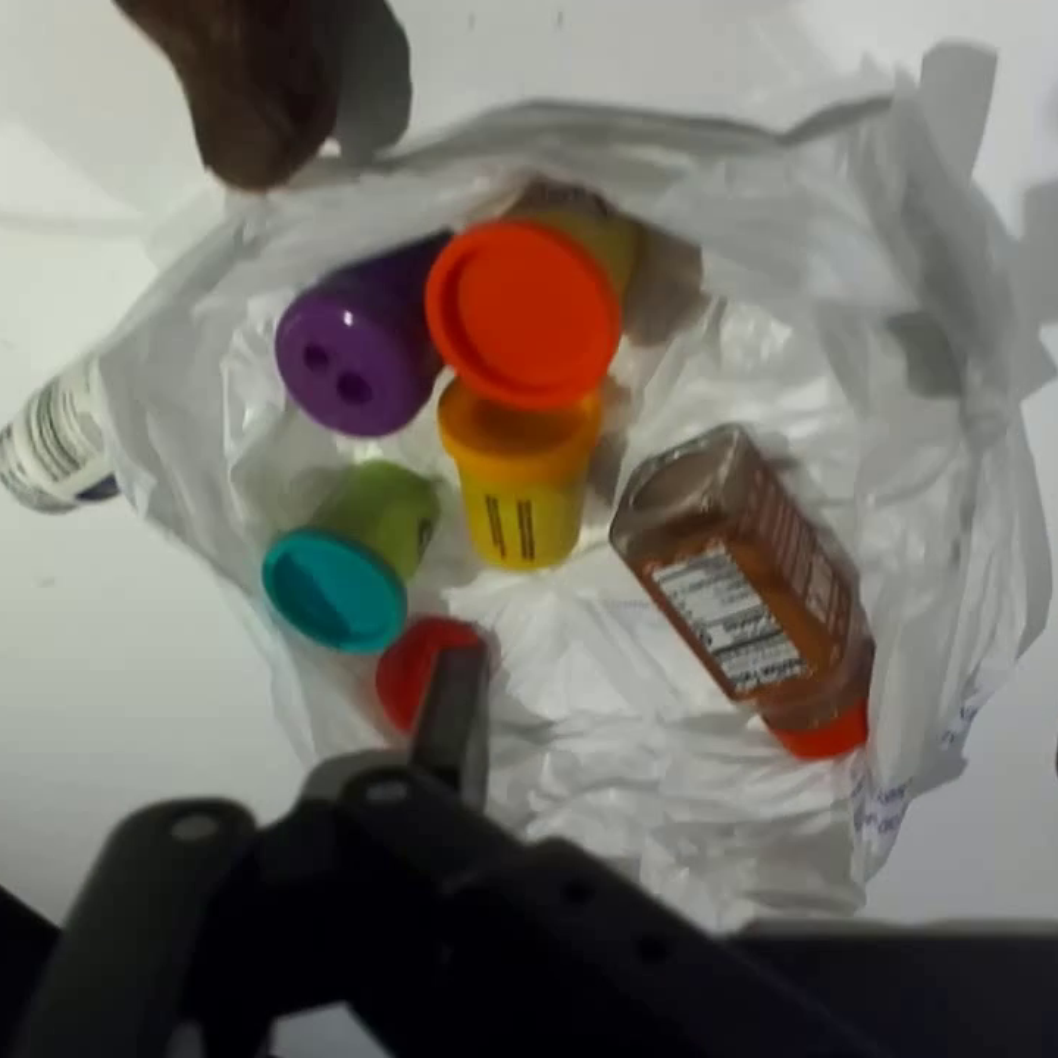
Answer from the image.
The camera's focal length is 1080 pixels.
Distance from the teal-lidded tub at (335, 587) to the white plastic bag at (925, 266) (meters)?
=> I'd say 0.217 m.
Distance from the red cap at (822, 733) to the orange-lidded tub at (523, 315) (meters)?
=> I'd say 0.173 m.
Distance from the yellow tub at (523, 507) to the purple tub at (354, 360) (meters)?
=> I'd say 0.070 m.
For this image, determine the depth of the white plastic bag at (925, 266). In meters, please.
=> I'd say 0.263 m.
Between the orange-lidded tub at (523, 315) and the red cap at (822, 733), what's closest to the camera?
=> It looks like the orange-lidded tub is nearer.
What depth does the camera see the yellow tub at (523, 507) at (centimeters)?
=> 33.4 cm.
